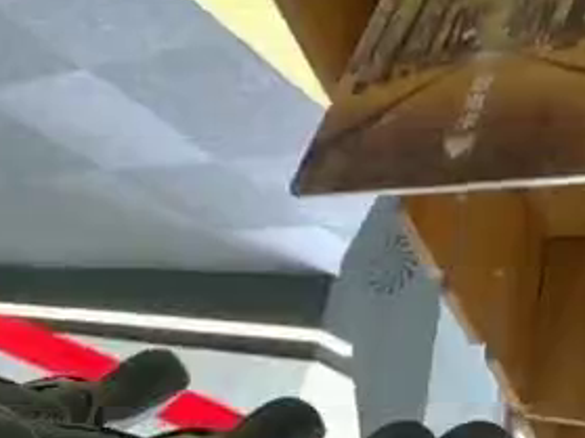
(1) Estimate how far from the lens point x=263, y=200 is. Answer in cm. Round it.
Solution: 278 cm from the camera.
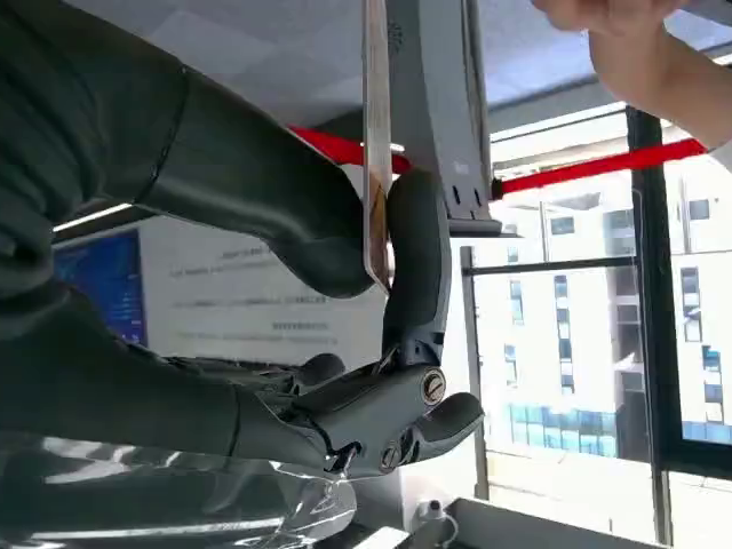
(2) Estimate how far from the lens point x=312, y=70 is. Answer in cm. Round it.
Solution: 261 cm from the camera.
